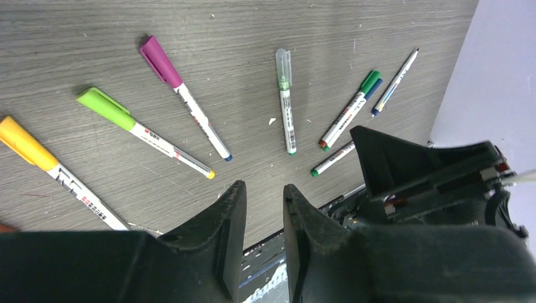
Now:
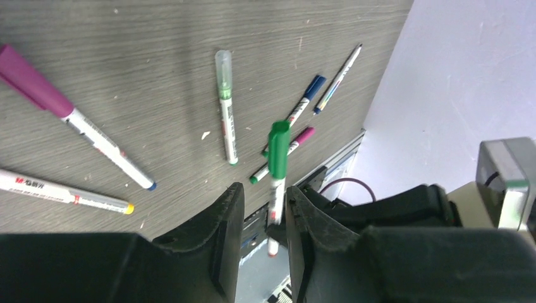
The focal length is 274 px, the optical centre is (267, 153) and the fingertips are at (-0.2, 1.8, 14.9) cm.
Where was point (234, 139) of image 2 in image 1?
[292, 129]
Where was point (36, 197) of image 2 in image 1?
[154, 147]
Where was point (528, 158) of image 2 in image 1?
out of view
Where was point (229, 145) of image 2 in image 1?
[286, 135]
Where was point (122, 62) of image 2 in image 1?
[214, 52]
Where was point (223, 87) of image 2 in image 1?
[282, 79]
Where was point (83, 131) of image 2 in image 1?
[186, 100]
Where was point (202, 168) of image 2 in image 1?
[269, 152]
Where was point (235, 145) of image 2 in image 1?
[292, 135]
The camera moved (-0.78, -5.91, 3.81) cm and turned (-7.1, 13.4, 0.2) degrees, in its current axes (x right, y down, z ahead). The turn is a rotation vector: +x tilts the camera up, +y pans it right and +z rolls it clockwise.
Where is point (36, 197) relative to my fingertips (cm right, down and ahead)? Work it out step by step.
Same point in image 1: (154, 147)
Lens distortion: small
With the camera's turn undone = (154, 147) rotated by (7.1, -13.4, -0.2) degrees = (67, 110)
Disparity in y = 110 - 197 = -87 px
Pixels from centre = 110 - 153 = -43 px
Depth = (focal length · move down - pixels from centre · move ahead) / disparity = (274 · (-5.91) - (-43) · 3.81) / (-87) = (-1619.34 - (-163.83)) / (-87) = -1455.51 / (-87) = 16.7 cm
Right of the camera ≈ -14.3 cm
Down from the camera ≈ 2.7 cm
From the fingertips = (right, down, depth) - fingertips = (-14.3, 2.7, 16.7) - (-0.2, 1.8, 14.9) = (-14.1, 0.9, 1.8) cm
Between the fingers? no
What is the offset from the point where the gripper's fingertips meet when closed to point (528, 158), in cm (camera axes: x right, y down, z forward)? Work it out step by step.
Same point in image 1: out of view, so can't triangulate
Depth by eye ≈ 14.6 cm
Right of the camera ≈ 14.1 cm
Down from the camera ≈ 0.3 cm
From the fingertips = (right, down, depth) - fingertips = (14.1, 0.3, 14.6) - (-0.2, 1.8, 14.9) = (14.3, -1.5, -0.3) cm
Between the fingers? no
